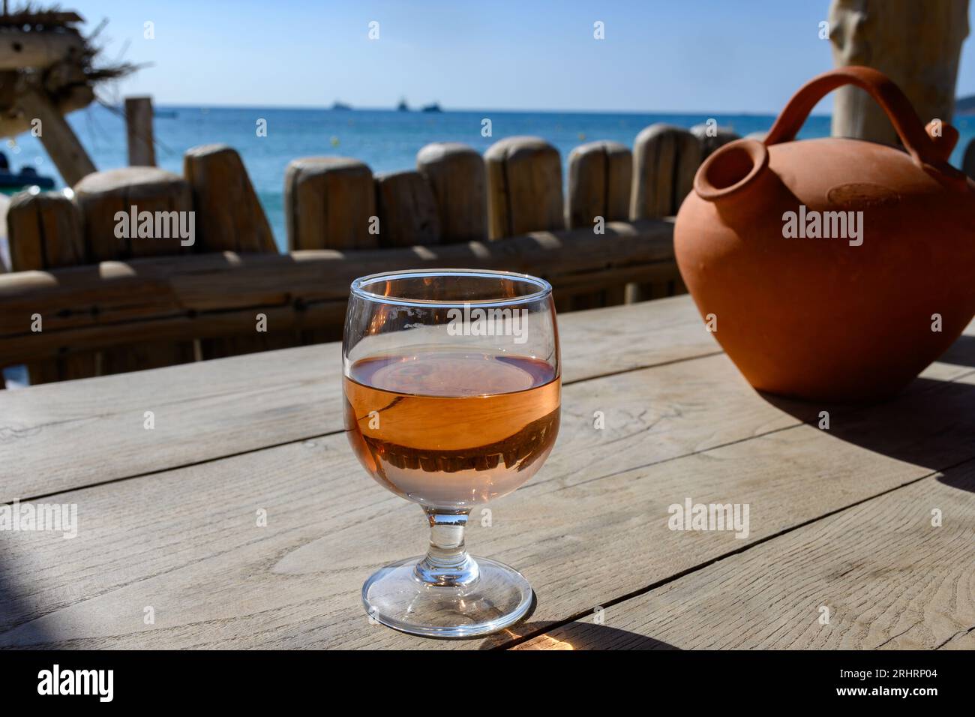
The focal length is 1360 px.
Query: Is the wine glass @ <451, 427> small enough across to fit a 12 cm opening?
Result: yes
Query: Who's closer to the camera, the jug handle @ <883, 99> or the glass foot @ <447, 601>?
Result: The glass foot is in front.
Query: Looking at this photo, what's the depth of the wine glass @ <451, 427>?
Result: It's about 47.0 cm away.
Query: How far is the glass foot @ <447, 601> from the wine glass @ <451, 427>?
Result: About 7.5 cm apart.
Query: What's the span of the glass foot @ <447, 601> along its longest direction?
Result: Around 6.2 cm long.
